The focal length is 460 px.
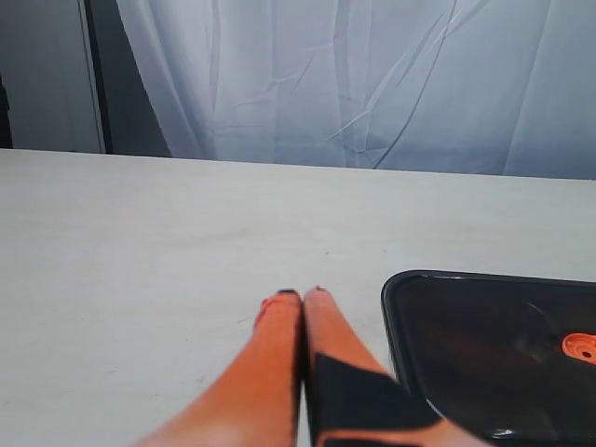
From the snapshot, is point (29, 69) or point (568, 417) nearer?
point (568, 417)

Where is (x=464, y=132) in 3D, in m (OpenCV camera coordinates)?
(0.276, -0.115, 0.757)

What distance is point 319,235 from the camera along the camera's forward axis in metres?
0.521

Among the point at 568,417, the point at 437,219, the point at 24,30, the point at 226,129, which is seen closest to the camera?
the point at 568,417

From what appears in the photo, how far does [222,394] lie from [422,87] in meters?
0.715

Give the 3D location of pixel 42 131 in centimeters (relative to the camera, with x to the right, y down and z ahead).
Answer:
(-52.9, -14.8, 96.5)

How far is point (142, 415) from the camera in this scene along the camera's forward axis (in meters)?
0.308

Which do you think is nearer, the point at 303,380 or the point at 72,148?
the point at 303,380

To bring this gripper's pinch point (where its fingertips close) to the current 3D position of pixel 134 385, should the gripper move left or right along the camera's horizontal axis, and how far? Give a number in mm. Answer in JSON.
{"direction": "left", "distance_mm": 117}

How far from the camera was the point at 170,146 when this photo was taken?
31.51 inches

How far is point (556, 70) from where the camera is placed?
71.1 cm

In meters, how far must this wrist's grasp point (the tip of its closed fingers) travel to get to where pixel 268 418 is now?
0.056

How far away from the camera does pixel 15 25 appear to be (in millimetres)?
838

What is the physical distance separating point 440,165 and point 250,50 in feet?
1.206

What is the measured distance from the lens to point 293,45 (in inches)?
27.05

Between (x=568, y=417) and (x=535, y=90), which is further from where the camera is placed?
(x=535, y=90)

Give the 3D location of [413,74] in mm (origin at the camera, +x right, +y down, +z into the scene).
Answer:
(182, -199, 713)

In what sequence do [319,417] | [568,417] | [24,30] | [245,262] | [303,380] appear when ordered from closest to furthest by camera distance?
1. [319,417]
2. [303,380]
3. [568,417]
4. [245,262]
5. [24,30]

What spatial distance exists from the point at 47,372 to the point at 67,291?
0.298ft

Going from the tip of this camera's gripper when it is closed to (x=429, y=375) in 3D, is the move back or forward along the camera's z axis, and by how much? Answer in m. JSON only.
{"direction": "forward", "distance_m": 0.153}

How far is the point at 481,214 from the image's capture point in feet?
1.947

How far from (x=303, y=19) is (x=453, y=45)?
22.9 cm

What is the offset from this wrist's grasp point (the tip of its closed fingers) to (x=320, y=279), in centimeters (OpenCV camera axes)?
(2.2, 4.4, 33.1)

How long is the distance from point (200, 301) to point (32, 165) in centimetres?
36.5

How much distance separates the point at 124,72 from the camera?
961 millimetres

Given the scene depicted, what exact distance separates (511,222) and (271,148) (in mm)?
376

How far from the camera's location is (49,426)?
29.5 centimetres
